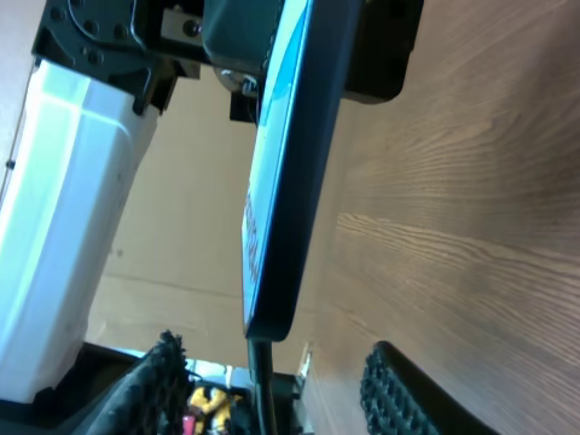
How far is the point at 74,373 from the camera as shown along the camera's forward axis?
0.841 feet

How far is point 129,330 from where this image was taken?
80.1cm

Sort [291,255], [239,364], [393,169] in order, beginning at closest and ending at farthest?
1. [291,255]
2. [393,169]
3. [239,364]

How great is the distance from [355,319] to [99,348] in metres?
0.46

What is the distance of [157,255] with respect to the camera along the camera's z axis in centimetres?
80.3

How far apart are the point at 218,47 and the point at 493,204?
33.2 cm

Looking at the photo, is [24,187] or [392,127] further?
[392,127]

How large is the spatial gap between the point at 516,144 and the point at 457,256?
0.415ft

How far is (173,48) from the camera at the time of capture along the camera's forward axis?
13.8cm

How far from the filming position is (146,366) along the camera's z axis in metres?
0.07

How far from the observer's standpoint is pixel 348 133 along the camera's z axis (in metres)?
0.90

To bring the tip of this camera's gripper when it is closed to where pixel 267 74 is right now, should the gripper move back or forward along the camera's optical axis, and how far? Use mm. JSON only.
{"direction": "forward", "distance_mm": 32}

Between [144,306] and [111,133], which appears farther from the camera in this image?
[144,306]

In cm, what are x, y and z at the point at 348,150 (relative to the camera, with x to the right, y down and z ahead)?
(13.2, -15.1, 88.6)

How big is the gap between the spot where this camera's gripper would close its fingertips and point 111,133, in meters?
0.17

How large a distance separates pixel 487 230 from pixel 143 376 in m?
0.37

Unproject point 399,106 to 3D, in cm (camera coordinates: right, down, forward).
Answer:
(17.9, -18.1, 64.1)

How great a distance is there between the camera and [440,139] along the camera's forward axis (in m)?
0.49

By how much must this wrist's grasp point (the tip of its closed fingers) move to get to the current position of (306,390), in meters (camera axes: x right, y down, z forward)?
(0.037, 0.350, 0.773)

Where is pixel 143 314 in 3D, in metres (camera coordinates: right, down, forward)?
(-0.303, 0.201, 0.804)

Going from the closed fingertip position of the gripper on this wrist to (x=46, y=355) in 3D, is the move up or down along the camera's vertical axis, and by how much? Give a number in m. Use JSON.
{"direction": "down", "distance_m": 0.044}

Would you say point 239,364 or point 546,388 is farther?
point 239,364

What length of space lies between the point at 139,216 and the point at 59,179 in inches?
24.26

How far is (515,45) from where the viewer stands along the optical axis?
38.3 cm

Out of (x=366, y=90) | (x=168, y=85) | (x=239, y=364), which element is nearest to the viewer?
(x=366, y=90)

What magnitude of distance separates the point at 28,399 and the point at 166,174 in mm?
619

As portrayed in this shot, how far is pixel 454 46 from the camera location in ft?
1.64
